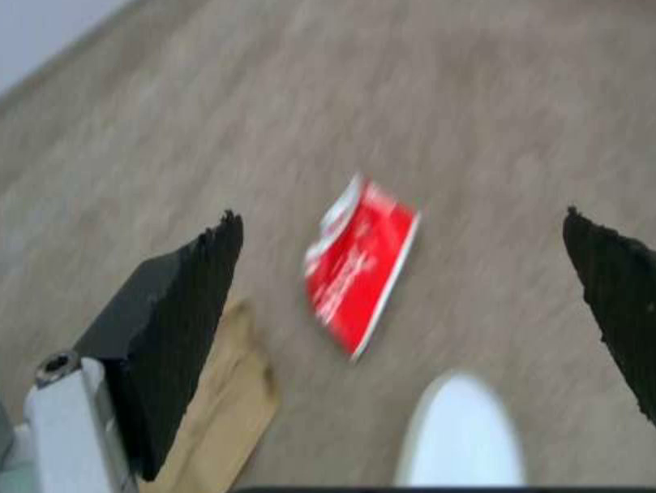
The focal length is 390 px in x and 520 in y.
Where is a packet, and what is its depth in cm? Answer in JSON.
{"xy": [360, 267], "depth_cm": 42.0}
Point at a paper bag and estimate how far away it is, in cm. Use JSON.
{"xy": [214, 416], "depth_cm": 32.6}
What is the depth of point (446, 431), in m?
0.309
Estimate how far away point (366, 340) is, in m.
0.386
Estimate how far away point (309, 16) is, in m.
0.800
